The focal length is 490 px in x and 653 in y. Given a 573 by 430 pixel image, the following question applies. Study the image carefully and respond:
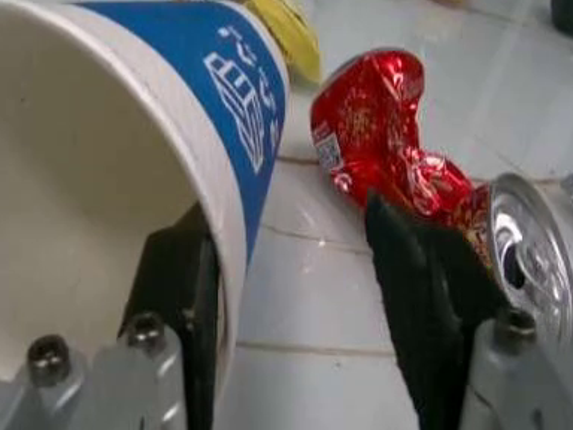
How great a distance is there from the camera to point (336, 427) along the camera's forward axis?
0.509ft

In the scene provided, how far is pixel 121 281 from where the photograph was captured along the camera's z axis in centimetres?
15.9

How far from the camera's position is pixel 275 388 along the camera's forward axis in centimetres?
15.8

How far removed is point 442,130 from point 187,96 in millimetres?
236

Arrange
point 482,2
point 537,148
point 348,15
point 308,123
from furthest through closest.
1. point 482,2
2. point 348,15
3. point 537,148
4. point 308,123

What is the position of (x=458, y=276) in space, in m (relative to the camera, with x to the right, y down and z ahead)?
(0.035, 0.010, 0.104)

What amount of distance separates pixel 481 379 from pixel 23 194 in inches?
5.14

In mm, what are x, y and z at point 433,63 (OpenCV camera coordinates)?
(115, -89, 394)

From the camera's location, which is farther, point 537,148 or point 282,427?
point 537,148

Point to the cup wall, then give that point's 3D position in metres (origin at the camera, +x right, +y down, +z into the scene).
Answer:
(218, 100), at (-0.018, -0.023, 0.128)

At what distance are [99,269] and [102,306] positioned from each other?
0.033 feet

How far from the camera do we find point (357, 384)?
169 millimetres

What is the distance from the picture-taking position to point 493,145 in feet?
1.057

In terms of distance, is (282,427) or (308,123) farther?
(308,123)

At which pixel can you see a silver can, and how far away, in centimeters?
[533, 270], 18.5 centimeters

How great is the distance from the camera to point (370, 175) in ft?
0.719

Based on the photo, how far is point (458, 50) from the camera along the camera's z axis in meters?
0.430

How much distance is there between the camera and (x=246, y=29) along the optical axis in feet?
0.564

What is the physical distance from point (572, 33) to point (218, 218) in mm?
592
